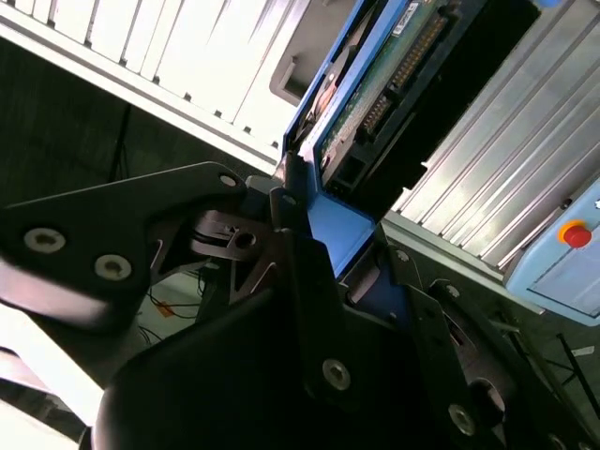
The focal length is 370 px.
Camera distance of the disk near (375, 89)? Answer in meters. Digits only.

0.126

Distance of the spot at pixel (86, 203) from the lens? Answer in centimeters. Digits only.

7.8

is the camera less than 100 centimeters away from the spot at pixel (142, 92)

Yes

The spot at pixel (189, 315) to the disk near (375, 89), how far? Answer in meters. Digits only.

1.570

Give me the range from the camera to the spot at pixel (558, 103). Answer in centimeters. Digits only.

45.0

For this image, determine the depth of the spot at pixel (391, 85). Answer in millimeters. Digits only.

118

